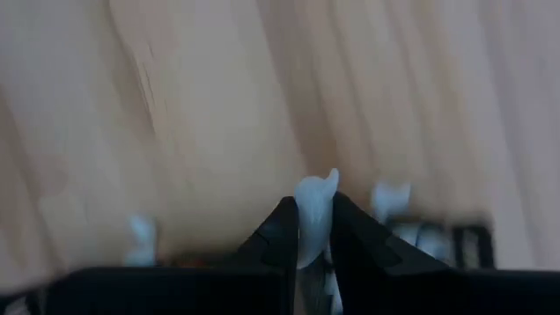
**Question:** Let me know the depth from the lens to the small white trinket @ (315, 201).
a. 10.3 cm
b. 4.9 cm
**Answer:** a

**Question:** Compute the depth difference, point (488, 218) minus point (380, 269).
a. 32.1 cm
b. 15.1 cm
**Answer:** b

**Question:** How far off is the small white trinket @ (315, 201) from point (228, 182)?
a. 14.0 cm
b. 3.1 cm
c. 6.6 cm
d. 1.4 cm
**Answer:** a

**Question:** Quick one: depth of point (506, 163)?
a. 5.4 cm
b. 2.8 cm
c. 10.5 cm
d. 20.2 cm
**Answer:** d

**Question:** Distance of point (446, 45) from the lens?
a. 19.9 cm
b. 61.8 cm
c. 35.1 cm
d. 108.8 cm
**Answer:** a

